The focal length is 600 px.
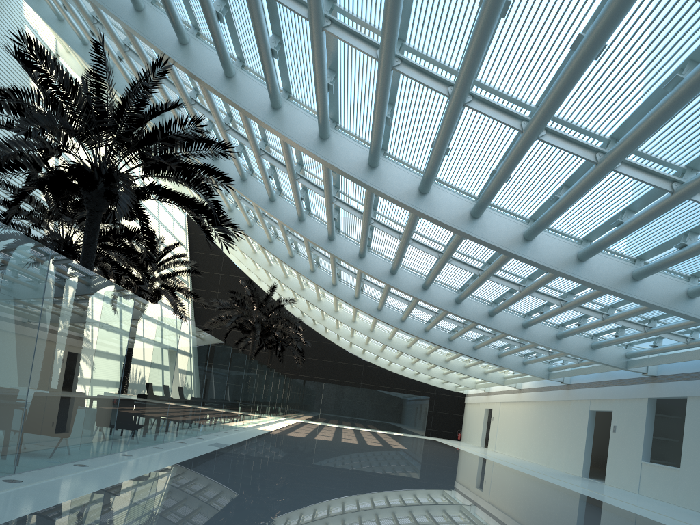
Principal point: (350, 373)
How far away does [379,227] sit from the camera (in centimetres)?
1313

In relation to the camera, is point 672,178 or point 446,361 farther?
point 446,361

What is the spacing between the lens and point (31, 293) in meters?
6.70

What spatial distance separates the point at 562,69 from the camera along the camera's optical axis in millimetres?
6243

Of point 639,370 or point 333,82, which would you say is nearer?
point 333,82

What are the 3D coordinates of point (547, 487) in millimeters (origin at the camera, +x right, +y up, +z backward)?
(4909, -2846, -14835)

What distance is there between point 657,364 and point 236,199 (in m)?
13.3

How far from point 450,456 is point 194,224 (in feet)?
90.1

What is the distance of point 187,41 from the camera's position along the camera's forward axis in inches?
394

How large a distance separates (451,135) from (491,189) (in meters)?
1.18

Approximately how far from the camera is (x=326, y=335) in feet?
132

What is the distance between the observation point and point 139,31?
33.0 feet

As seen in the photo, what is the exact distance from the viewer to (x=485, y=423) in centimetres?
3475

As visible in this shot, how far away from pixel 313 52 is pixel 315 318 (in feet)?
87.8

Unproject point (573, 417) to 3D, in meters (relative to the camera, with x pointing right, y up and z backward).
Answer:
(8.00, -1.57, -21.29)

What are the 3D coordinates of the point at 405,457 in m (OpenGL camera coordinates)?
(1.72, -2.63, -18.60)

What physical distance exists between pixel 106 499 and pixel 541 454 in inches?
816

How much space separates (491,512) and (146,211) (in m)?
28.4

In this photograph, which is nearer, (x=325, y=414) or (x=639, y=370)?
(x=639, y=370)

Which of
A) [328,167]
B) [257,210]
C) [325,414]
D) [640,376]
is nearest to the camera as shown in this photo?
[328,167]

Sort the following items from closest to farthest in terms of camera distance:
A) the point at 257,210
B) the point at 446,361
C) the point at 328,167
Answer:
the point at 328,167, the point at 257,210, the point at 446,361

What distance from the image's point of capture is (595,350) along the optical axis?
52.5ft

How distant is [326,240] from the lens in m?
16.1
